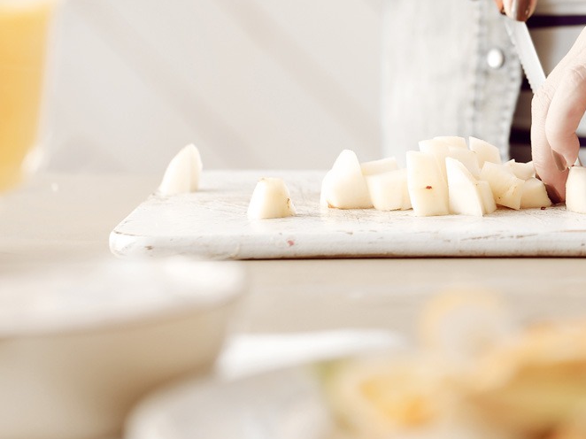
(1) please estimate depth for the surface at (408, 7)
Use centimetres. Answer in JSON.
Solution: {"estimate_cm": 105.1}
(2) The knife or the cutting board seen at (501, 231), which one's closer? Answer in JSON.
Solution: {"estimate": "cutting board"}
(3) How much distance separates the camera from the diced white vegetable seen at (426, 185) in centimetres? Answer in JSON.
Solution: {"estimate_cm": 73.7}
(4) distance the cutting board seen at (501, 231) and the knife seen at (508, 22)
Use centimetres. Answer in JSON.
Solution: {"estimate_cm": 19.6}
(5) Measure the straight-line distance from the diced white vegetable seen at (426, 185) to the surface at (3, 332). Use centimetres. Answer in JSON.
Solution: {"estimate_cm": 28.8}
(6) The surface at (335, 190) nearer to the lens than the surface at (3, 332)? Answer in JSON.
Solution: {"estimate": false}
